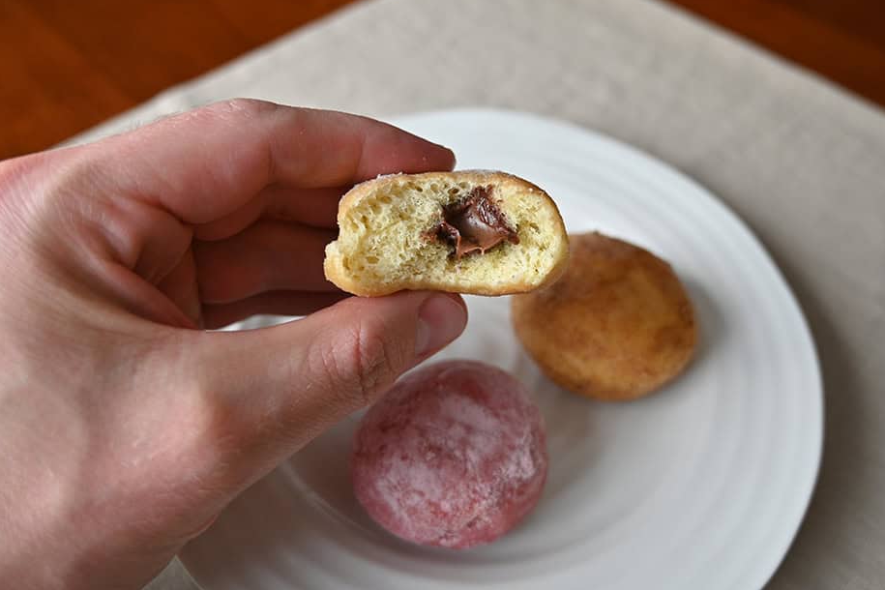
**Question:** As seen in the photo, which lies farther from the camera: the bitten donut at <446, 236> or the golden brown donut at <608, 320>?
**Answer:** The golden brown donut

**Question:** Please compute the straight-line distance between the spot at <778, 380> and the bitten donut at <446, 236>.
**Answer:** ~10.3 cm

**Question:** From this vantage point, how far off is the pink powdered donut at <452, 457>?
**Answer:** ~24.9 cm

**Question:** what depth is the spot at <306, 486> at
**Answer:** ~25.9 cm

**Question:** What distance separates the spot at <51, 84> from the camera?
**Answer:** ~36.4 cm

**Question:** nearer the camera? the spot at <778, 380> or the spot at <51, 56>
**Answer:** The spot at <778, 380>

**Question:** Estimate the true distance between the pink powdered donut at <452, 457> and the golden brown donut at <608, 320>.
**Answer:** ~6.0 cm

